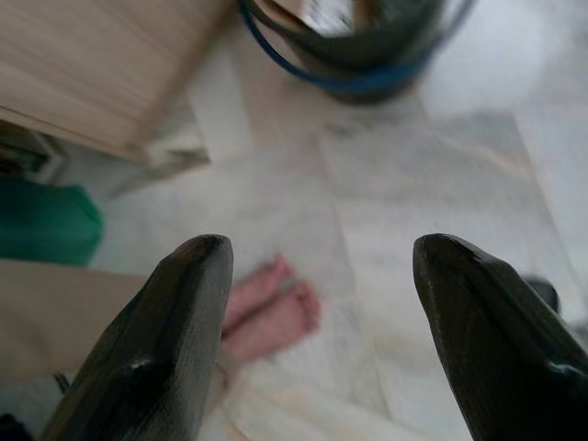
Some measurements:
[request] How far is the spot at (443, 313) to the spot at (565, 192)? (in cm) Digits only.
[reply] 65.6
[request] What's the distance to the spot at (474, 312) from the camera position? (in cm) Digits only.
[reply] 6.9
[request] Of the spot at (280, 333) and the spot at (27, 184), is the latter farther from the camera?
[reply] yes
